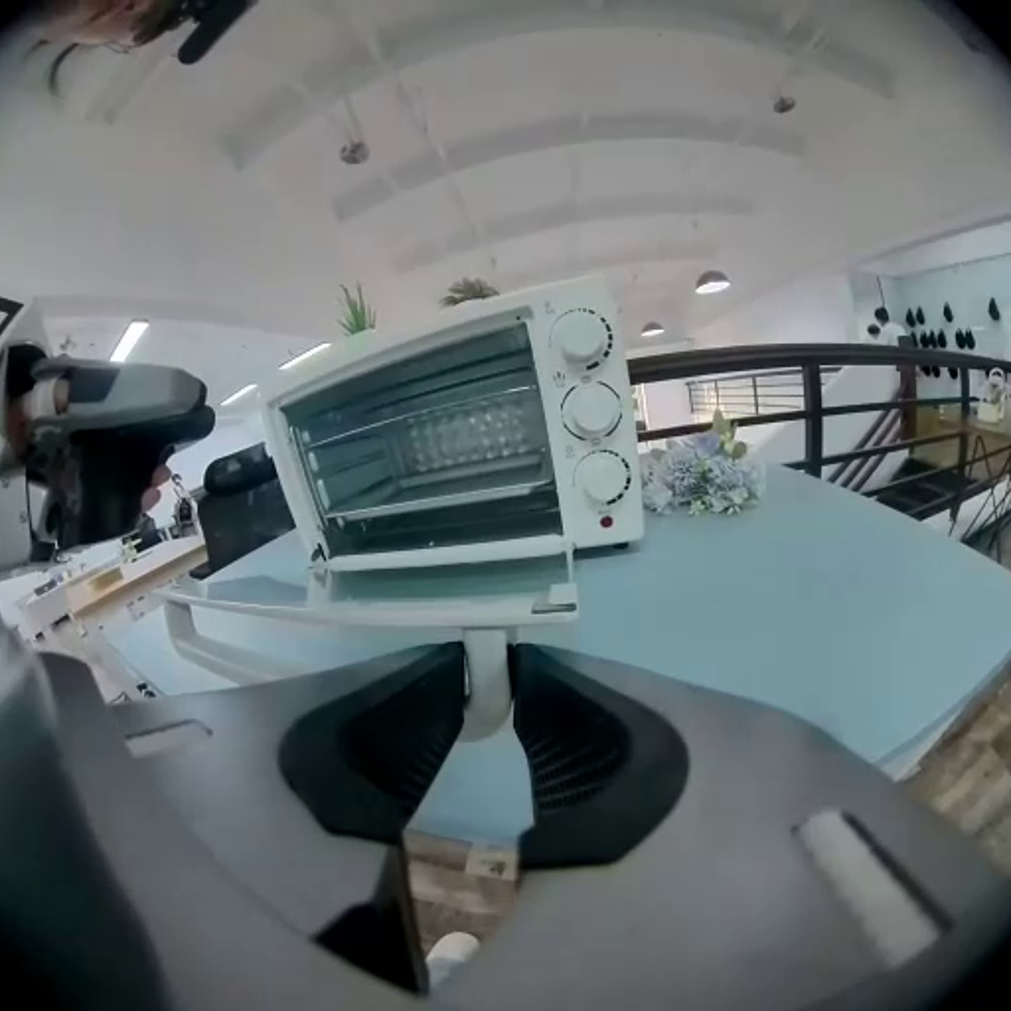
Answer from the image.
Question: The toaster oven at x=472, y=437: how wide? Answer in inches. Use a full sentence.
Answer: The true width of the toaster oven at x=472, y=437 is 9.7 in.

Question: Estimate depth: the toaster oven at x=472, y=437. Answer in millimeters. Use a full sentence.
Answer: Measured from the camera, the toaster oven at x=472, y=437 is 535 mm away.

